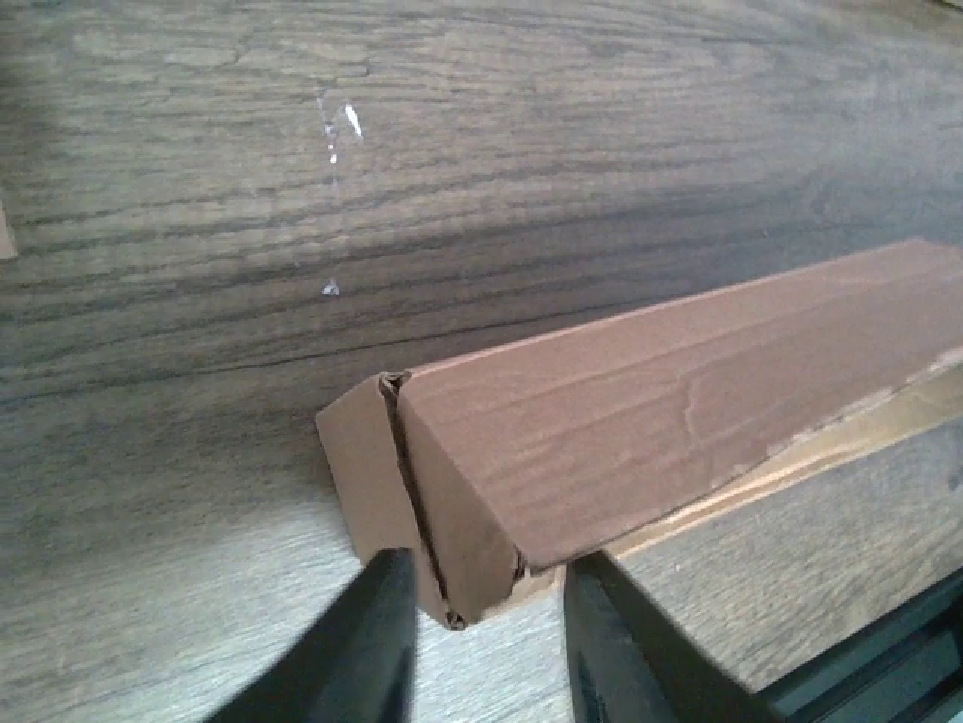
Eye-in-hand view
fingers to the box @ column 509, row 460 how far
Use cm. Reply in plain English. The box @ column 509, row 460 is located 2.0 centimetres from the end effector's fingertips.
